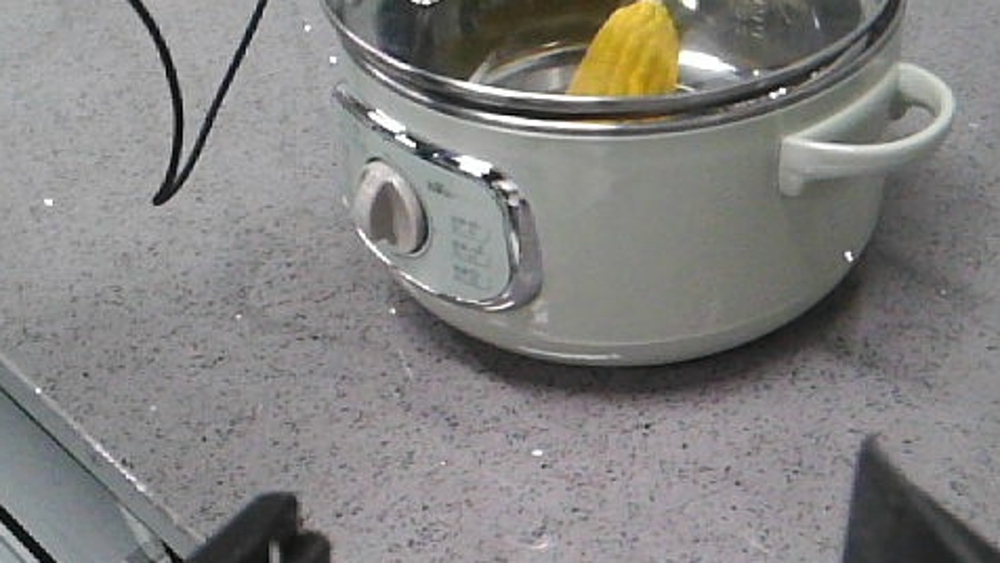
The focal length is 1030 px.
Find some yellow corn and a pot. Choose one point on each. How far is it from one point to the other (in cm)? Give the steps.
Yellow corn: pixel (633, 49), depth ≈ 47.2 cm
Pot: pixel (660, 225), depth ≈ 37.3 cm
Offset across the image ≈ 8.5 cm
Depth offset = 47.2 − 37.3 = 9.9 cm
Total distance = √(offset across the image² + depth offset²) = √(8.5² + 9.9²) = 13.0 cm
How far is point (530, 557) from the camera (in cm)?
38.2
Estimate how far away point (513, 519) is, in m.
0.395
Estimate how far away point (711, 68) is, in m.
0.501
